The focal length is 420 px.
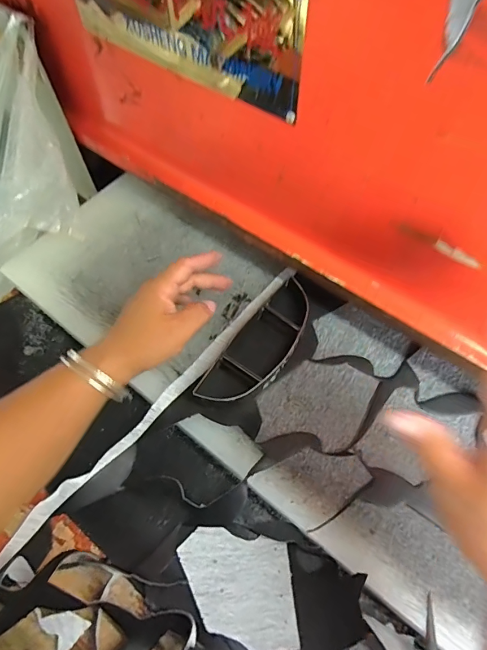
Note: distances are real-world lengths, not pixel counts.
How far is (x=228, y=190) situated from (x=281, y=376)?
22.8cm

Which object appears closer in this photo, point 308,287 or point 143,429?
point 143,429

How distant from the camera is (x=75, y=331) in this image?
1.782 ft

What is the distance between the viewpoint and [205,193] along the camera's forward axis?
520mm

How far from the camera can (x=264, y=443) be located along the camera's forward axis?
0.437 m

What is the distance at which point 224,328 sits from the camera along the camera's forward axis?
507 millimetres

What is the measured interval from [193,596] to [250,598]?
5.4cm

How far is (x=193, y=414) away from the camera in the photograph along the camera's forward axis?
0.454 meters

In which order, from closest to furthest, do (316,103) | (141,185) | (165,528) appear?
(316,103) < (165,528) < (141,185)

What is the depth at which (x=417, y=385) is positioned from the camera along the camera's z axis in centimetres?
46.4

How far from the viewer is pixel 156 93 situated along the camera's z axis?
0.461 m

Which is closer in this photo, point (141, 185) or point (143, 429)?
point (143, 429)

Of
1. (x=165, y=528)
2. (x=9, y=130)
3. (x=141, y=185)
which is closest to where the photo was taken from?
(x=165, y=528)

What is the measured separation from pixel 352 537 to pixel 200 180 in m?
0.430

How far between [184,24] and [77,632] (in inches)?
20.95

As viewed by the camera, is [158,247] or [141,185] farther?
[141,185]

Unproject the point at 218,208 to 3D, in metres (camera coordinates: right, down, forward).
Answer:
(-0.031, -0.146, 0.521)

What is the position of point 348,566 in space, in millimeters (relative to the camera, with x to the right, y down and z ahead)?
(97, 224, 387)

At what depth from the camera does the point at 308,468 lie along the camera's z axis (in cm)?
42.6

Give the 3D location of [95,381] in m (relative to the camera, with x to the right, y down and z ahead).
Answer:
(-0.127, 0.049, 0.356)

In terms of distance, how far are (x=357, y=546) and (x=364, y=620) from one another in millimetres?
58

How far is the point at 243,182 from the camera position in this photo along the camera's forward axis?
47.1cm

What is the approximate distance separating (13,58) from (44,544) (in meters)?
0.538
